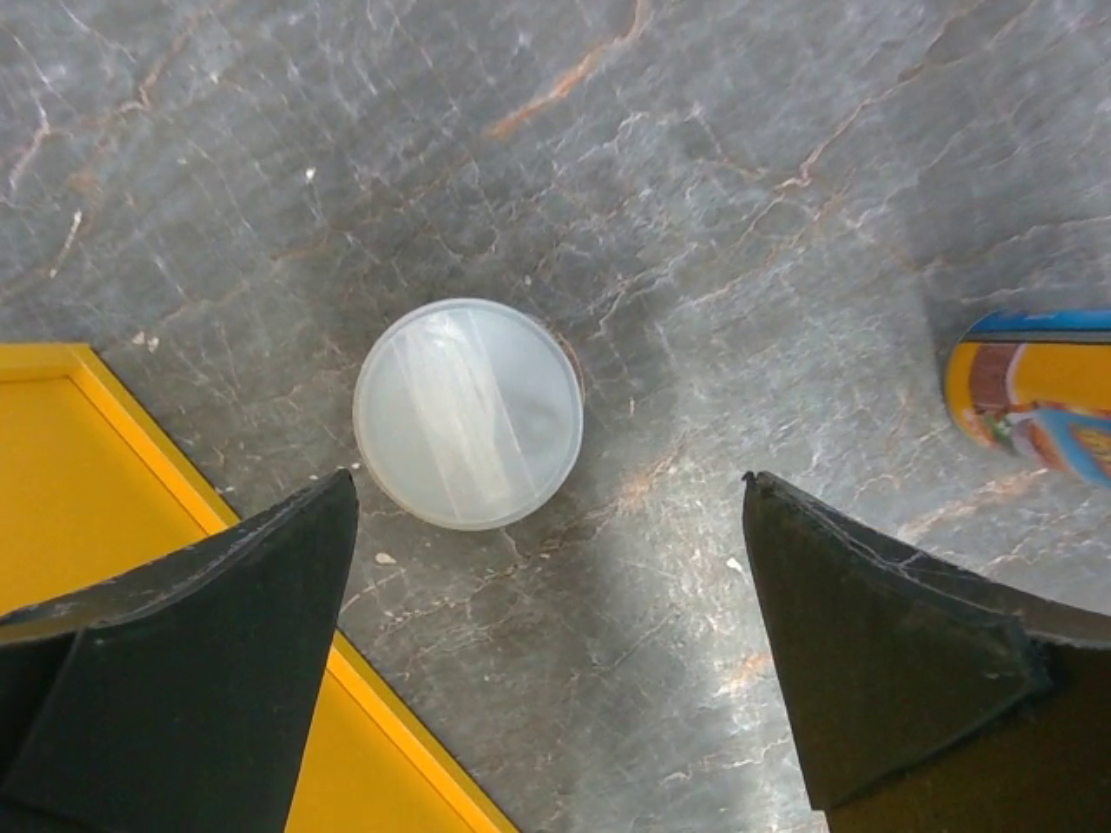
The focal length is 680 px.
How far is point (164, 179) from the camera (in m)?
0.301
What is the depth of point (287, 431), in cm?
31.2
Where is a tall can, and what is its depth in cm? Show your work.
Position in the image: (1028, 377)
Opposite edges: (1027, 314), (1027, 455)
Size in pixels = 455 - 314 = 141 px
Real size ≈ 5.3 cm
Distance from the camera = focal length × real size / size in pixels = 680 × 5.3 / 141 = 25.6 cm
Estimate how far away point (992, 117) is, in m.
0.278
